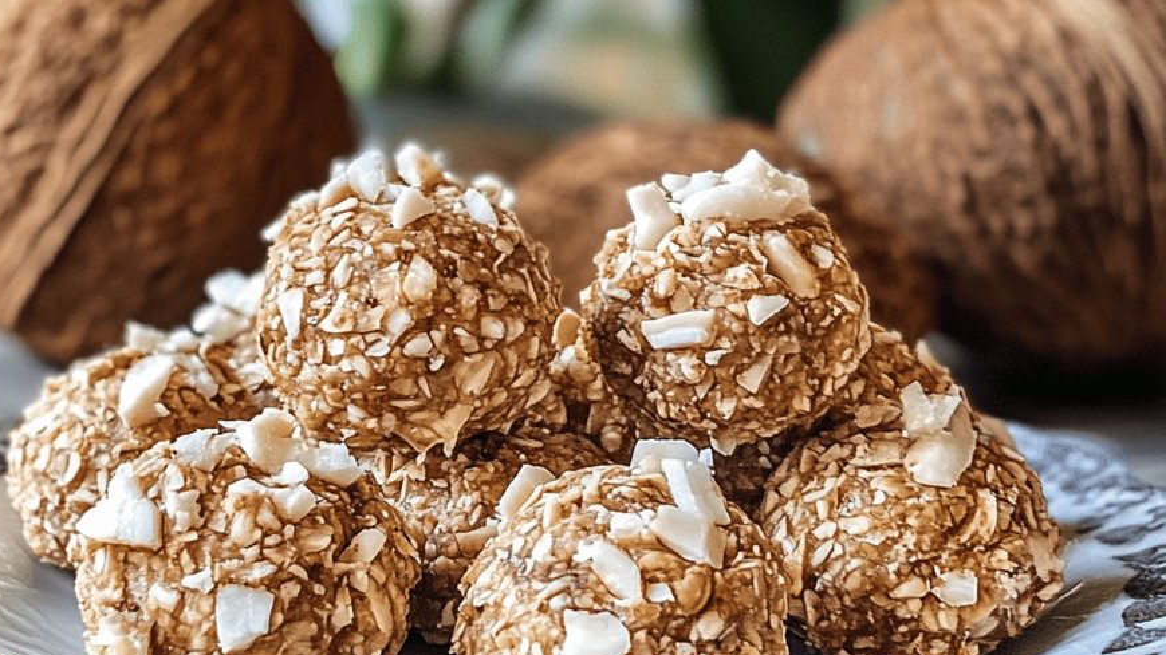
**Question:** Taking depth into account, what's the distance between the white coconut flake at column 744, row 193 and the spot at column 148, row 579? I need it in cm. A rough figure will do.
**Answer:** ~10 centimeters

**Question:** Tell me which of the coconut ball stack at column 528, row 474 and the whole brown coconut at column 98, row 121 sits nearer to the lens.
**Answer:** Going with the coconut ball stack.

**Question:** I need to know if the coconut energy ball at column 623, row 622 is closer than 19 centimeters to the camera.
**Answer:** nope

**Question:** Where along the depth axis is the white coconut flake at column 744, row 193, counting from the camera? I need it in cm. A rough figure will do.
**Answer:** I'd estimate 36 centimeters.

